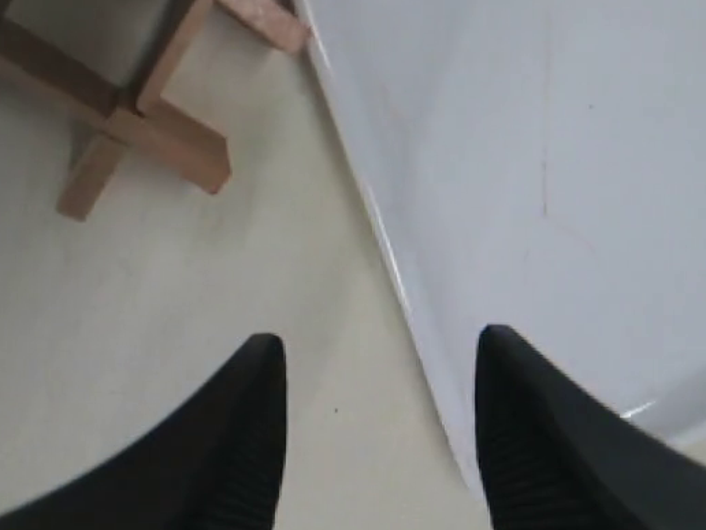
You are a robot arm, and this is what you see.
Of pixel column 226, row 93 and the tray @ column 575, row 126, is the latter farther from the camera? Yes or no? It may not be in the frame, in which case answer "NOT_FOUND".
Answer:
yes
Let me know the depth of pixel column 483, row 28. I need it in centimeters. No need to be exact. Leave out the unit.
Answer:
16
